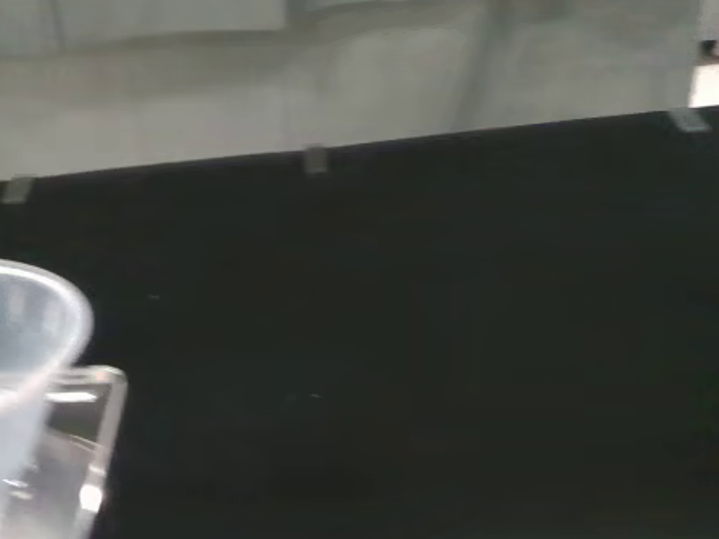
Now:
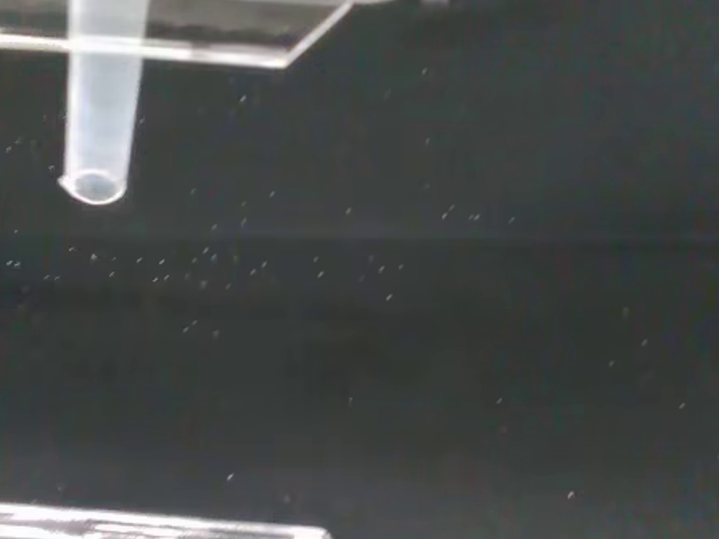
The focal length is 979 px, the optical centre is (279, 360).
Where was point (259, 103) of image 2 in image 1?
[196, 288]
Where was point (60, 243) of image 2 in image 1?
hidden
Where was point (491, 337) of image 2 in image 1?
[350, 494]
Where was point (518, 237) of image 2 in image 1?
[383, 396]
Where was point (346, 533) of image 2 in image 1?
out of view
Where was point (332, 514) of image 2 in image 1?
out of view
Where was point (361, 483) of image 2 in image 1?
out of view
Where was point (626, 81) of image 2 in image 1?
[494, 218]
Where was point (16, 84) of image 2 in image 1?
hidden
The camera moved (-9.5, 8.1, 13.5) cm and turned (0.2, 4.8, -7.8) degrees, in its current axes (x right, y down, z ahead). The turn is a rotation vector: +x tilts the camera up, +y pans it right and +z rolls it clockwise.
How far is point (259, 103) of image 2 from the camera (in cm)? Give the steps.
In image 1: (196, 288)
Lens distortion: small
With the camera's turn undone = (196, 288) rotated by (-0.2, -4.8, 7.8) degrees = (123, 274)
Parallax in y = 274 - 103 = 171 px
Pixels from centre = 274 - 360 = -86 px
Depth = (focal length * move down - pixels from centre * move ahead) / parallax = (979 * 8.1 - (-86) * 13.5) / 171 = (7929.9 - (-1161)) / 171 = 9090.9 / 171 = 53.2 cm
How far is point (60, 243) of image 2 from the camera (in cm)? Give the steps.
In image 1: hidden, so can't triangulate
Estimated depth ~ 41.3 cm
